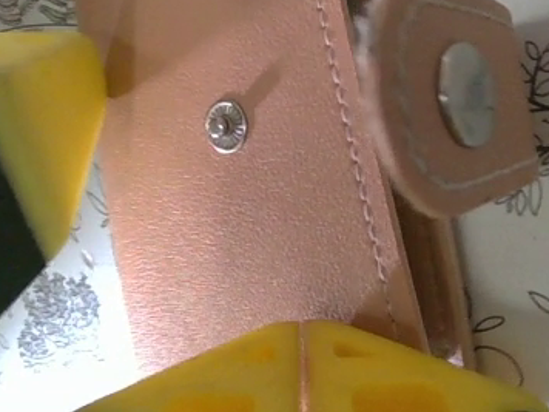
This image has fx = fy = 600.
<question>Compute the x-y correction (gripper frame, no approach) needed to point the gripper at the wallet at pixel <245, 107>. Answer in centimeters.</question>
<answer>0.9 left; 3.1 up</answer>
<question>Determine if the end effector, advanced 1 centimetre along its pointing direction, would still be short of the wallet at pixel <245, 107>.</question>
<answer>Yes.</answer>
